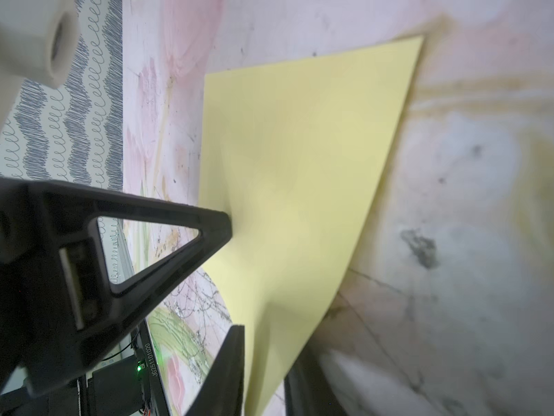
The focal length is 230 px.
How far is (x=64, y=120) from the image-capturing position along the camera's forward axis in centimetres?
35.9

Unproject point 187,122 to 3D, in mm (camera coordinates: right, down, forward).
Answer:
(-66, -59, 165)

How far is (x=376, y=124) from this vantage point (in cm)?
6.7

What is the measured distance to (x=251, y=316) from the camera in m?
0.119

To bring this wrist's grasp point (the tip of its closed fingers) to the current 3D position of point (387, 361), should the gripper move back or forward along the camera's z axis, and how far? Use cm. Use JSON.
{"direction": "back", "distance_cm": 2.5}

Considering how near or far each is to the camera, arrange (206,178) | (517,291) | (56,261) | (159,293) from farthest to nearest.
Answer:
(206,178) > (159,293) > (56,261) > (517,291)

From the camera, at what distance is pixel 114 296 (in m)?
0.094

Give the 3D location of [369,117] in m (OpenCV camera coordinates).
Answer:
(0.026, -0.024, 0.068)

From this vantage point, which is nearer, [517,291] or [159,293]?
[517,291]

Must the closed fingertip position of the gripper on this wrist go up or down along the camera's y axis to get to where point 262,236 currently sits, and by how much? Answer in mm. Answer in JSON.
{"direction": "up", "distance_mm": 36}

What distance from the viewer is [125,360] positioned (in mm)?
321

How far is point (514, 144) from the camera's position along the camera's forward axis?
0.048 meters

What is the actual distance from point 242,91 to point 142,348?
0.364 meters

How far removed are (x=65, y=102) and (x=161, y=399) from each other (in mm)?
435

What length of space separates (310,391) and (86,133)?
1.653 feet

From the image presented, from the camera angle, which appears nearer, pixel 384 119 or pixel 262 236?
pixel 384 119

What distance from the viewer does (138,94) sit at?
0.270 metres

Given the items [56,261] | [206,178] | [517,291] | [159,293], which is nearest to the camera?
[517,291]

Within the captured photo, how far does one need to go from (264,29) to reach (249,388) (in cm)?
15.1

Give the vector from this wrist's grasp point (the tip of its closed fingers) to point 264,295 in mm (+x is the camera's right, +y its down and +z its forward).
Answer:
(0, -11, 14)

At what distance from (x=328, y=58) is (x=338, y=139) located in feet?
0.081

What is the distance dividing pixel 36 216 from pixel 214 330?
0.124 m

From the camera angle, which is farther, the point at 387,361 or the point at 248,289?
the point at 248,289

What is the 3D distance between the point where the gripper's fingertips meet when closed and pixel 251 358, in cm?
2.6

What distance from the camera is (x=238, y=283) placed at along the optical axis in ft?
0.420

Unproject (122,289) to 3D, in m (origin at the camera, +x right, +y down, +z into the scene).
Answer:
(-0.070, 0.034, 0.101)

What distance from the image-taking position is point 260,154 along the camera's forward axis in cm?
10.5
